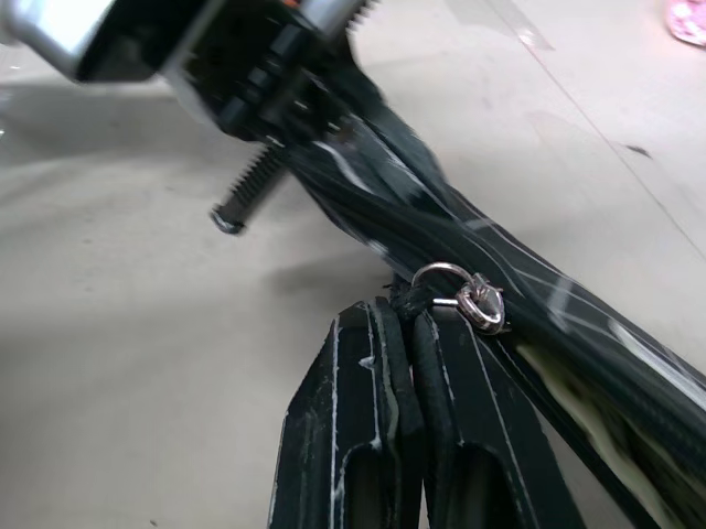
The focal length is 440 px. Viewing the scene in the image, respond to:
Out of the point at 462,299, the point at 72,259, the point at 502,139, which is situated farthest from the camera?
the point at 502,139

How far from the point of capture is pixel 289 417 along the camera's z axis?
0.218 ft

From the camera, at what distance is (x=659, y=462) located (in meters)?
0.072

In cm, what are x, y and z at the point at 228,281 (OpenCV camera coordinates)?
(-4.9, 0.7, 18.3)

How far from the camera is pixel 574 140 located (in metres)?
0.258

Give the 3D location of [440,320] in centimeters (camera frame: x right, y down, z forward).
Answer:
(1.8, 1.0, 8.1)

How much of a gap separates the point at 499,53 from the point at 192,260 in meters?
0.258

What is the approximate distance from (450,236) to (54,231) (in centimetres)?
18.0

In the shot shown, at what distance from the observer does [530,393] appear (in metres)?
0.086

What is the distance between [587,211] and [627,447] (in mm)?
181

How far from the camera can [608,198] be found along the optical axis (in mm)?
233

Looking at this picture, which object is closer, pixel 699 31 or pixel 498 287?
pixel 498 287

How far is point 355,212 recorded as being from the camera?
113mm

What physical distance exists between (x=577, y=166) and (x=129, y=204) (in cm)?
23.8

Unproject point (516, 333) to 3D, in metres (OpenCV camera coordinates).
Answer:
(0.034, 0.014, 0.087)

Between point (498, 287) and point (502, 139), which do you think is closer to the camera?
point (498, 287)

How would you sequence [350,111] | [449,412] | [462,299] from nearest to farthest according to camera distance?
[449,412] → [462,299] → [350,111]

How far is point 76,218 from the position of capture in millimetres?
199

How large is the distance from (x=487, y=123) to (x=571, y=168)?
0.179ft

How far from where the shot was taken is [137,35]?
103mm

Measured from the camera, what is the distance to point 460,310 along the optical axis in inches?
3.42

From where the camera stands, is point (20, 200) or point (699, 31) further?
point (699, 31)

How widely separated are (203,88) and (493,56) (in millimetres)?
252
